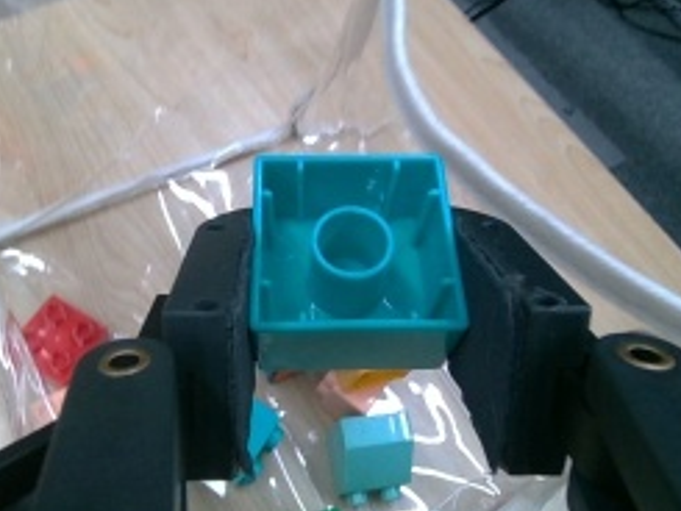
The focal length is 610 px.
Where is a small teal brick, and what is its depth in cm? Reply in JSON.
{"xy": [371, 456], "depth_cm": 25.9}
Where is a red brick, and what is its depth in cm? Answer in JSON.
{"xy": [62, 337], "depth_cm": 27.1}
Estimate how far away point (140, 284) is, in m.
0.31
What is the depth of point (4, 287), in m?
0.30
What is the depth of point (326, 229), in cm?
9.5
